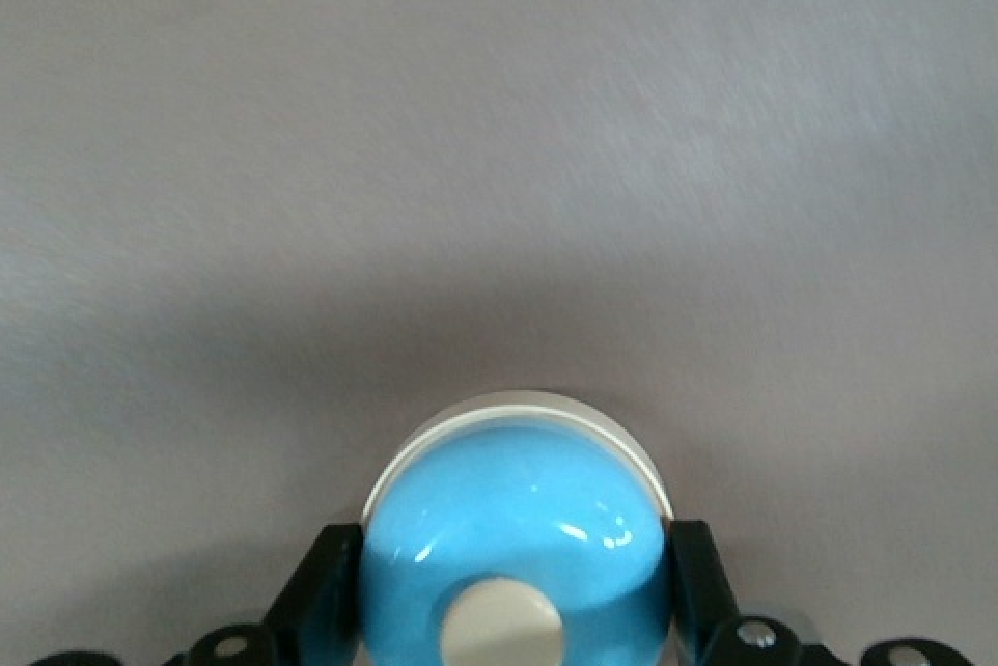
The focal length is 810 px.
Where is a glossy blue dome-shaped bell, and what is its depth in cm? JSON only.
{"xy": [513, 573], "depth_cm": 12.9}
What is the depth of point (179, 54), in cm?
16.0
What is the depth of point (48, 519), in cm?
16.4
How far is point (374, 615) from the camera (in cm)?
13.6
